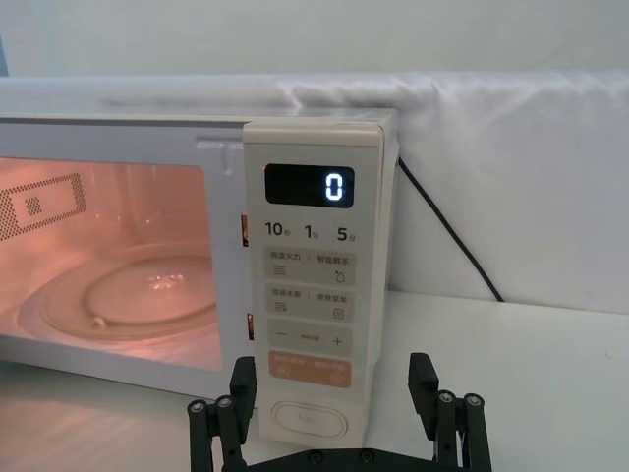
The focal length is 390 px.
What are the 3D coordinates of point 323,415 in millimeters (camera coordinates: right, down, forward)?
(7, 128, 280)

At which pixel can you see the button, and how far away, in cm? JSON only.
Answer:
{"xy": [310, 419], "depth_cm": 28.4}

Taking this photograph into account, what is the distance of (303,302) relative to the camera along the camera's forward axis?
25.0 centimetres

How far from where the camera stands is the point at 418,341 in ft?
1.487

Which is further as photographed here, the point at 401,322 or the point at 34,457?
the point at 401,322

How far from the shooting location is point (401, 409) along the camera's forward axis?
35.5cm

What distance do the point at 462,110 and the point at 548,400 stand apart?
1.062 feet

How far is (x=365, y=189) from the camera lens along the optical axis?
0.217 metres

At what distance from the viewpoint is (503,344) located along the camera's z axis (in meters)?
0.448

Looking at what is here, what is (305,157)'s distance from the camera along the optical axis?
218mm

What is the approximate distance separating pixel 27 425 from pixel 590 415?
501 millimetres

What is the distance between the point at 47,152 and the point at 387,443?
0.336 meters

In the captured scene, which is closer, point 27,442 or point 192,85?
point 27,442

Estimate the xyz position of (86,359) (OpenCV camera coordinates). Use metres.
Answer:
(-0.213, 0.113, 0.360)

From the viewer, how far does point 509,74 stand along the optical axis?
448 millimetres

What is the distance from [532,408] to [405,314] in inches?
7.19

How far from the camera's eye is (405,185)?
1.670ft

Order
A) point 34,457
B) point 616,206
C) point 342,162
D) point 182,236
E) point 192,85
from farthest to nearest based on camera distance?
point 182,236
point 192,85
point 616,206
point 34,457
point 342,162

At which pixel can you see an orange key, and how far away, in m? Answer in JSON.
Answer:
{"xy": [310, 372], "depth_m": 0.268}
